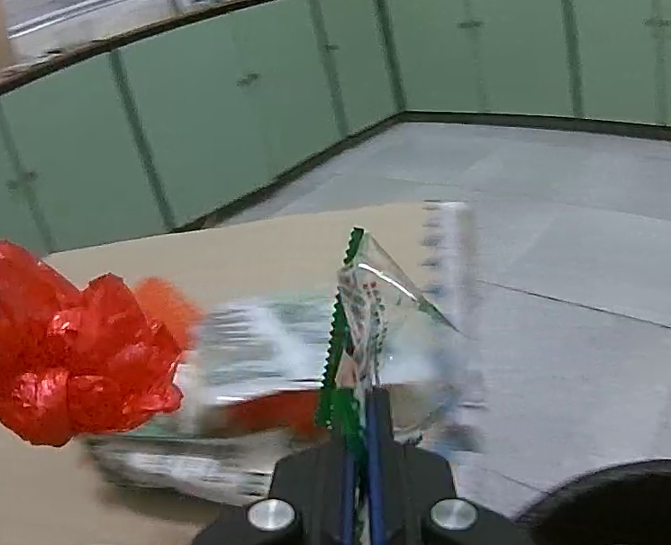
pixel (340, 53) depth beyond pixel (113, 57) (centimetres) = 69
pixel (625, 446) depth beyond pixel (49, 400) (centimetres) = 61
pixel (526, 131) depth beyond pixel (636, 202) (centimetres) = 70
straight-line distance pixel (340, 53) to pixel (49, 400) (centimetres) = 233
pixel (243, 386) depth estimate (centimetres) = 27
est. distance pixel (113, 57) to pixel (636, 202) (centimetres) = 168
distance pixel (625, 446) to pixel (526, 131) (centimetres) = 165
